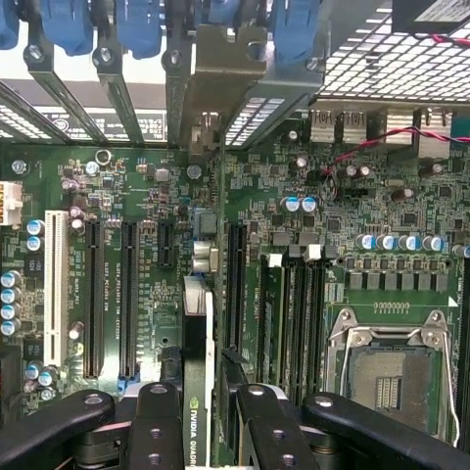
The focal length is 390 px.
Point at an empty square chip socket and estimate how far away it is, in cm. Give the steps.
Position in the image: (388, 377)
Endpoints: (326, 371), (451, 374)
Size in the image = sqrt((451 - 326)**2 + (374 - 371)**2) = 125 px
Actual size ~ 7.6 cm
Depth = focal length * actual size / size in the image = 390 * 7.6 / 125 = 23.7 cm
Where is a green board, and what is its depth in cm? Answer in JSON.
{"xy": [153, 196], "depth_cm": 22.3}
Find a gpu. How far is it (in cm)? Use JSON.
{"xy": [199, 333], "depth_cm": 13.6}
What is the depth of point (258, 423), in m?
0.087
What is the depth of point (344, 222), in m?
0.227
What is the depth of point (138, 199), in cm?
22.3
